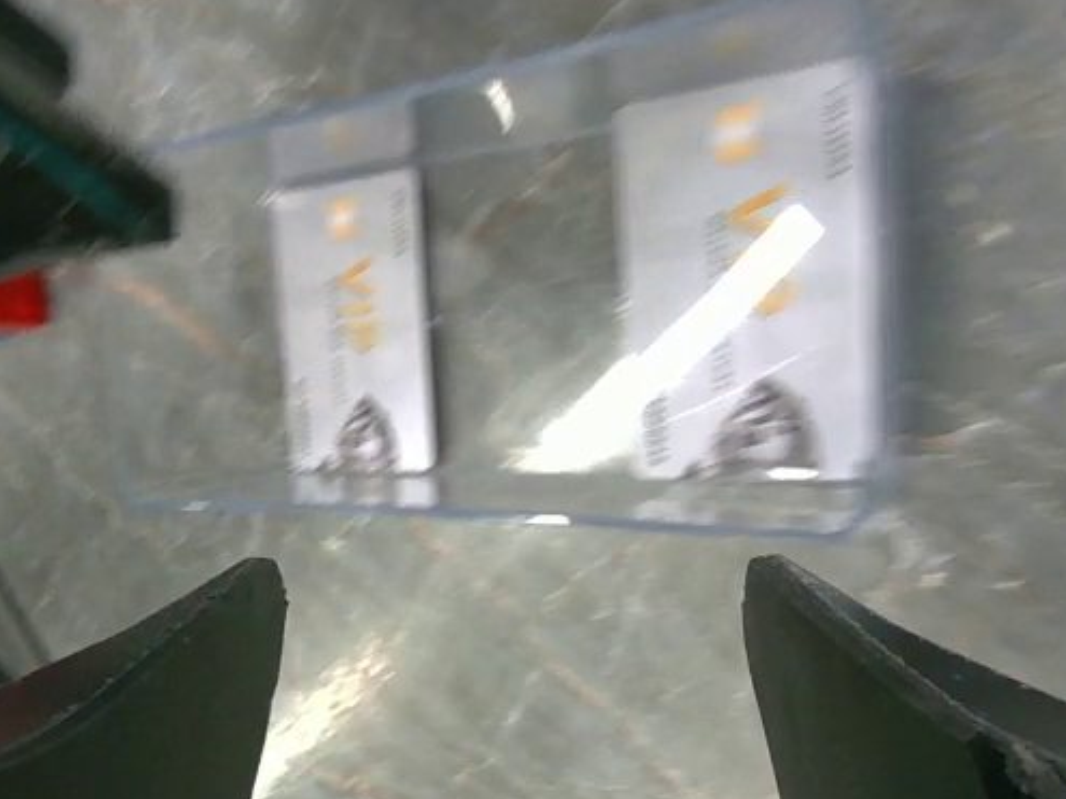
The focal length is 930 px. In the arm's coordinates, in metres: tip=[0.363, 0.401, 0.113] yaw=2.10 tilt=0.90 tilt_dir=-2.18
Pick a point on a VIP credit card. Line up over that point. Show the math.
VIP credit card: at (744, 158)
Going straight down, the gripper lands at: (706, 500)
Offset right in the picture ~ 0.015 m
Offset up in the picture ~ 0.078 m
Picture right, in the arm's axes = (cos(yaw), sin(yaw)) = (cos(2.10), sin(2.10)) = (-0.505, 0.863)
Picture up, in the arm's axes = (-sin(yaw), cos(yaw)) = (-0.863, -0.505)
Move = offset right * picture right + offset up * picture up = 0.015 * (-0.505, 0.863) + 0.078 * (-0.863, -0.505) = (-0.075, -0.026) m
New position = tip + move = (0.363, 0.401) + (-0.075, -0.026) = (0.288, 0.375) m
Distance to move = sqrt((-0.075)**2 + (-0.026)**2) = 0.079 m
Lined up before moving (within 0.02 m)? 0.079 >= 0.02, so no
